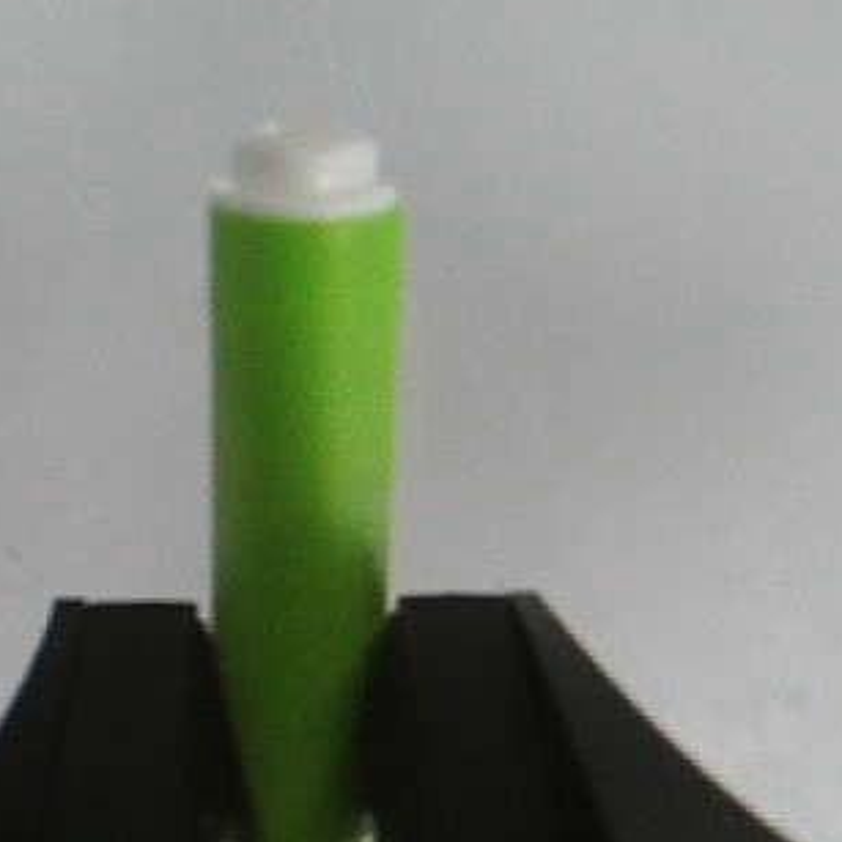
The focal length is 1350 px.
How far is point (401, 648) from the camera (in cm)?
10.5
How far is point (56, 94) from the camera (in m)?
0.207
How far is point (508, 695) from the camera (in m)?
0.099
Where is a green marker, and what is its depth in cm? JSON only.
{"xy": [305, 220], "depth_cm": 9.4}
